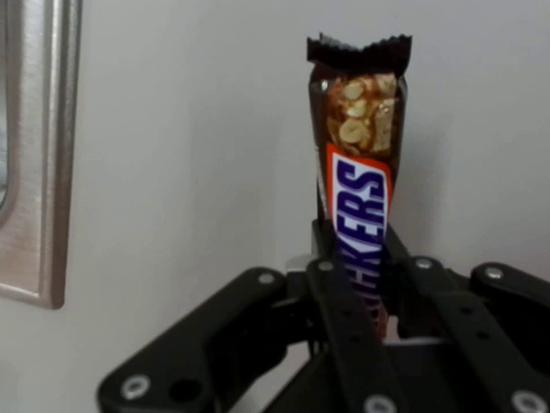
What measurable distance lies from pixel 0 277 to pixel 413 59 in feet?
0.839

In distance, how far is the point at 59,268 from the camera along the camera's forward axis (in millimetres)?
245

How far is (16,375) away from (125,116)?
0.659ft

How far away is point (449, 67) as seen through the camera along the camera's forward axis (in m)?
0.191

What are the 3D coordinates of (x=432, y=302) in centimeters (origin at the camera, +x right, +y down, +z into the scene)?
(3.9, 2.3, 10.3)

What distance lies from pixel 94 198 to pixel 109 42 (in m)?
0.082

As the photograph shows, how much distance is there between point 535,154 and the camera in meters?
0.203

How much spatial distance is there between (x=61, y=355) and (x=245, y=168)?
17.9cm

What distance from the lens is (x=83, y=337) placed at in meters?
0.268

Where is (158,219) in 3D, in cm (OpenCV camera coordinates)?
(-6.5, 0.7, 23.4)

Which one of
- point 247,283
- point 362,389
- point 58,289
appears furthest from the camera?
point 58,289

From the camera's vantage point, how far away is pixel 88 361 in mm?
275

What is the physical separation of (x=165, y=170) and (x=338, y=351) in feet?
0.530

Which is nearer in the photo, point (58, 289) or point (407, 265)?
point (407, 265)

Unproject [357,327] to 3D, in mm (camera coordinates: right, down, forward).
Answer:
(18, 27, 94)

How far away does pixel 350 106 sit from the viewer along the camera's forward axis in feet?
0.432

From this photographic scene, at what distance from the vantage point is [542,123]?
0.197 metres

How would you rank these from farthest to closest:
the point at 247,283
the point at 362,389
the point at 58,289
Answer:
the point at 58,289
the point at 247,283
the point at 362,389

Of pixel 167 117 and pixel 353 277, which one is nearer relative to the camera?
pixel 353 277

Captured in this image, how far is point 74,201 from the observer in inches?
9.14

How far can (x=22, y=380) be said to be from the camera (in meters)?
0.285

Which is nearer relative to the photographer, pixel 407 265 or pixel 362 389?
pixel 362 389

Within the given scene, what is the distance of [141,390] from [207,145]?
0.489ft
